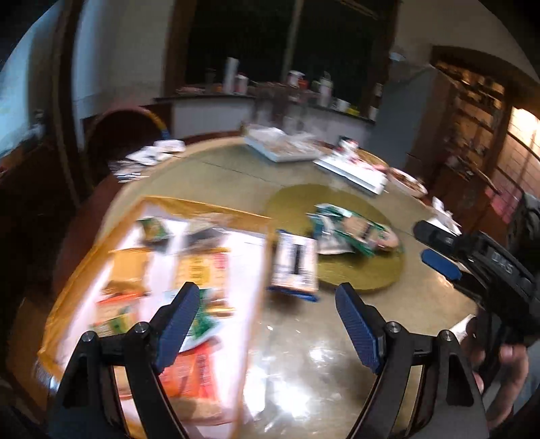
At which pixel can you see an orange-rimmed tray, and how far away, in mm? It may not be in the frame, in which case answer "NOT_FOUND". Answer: column 203, row 208, 322 mm
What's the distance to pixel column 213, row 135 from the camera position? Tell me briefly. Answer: Around 829 mm.
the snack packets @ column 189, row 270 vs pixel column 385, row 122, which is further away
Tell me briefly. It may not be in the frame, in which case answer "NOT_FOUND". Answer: Pixel column 385, row 122, I'd say.
